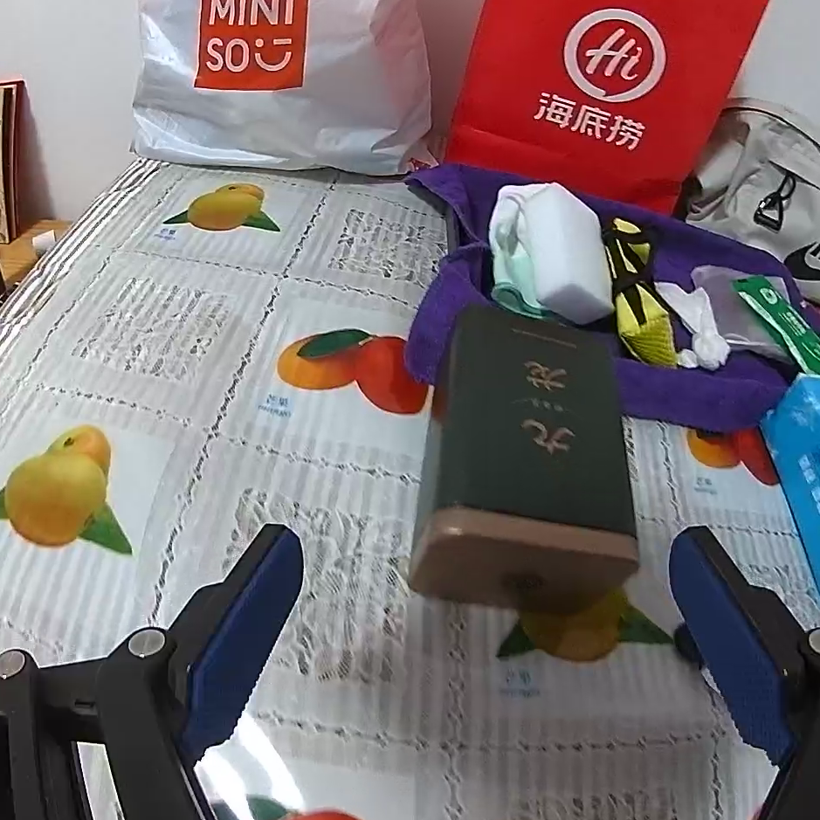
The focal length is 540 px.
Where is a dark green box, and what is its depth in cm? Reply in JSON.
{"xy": [526, 437], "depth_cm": 20.3}
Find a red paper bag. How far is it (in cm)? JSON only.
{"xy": [609, 44], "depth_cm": 36.4}
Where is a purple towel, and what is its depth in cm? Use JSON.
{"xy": [670, 384], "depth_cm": 30.0}
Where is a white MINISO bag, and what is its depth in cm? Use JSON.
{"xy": [285, 0], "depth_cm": 26.3}
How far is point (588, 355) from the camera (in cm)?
24.7
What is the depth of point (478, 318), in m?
0.24
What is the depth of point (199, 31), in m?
0.28
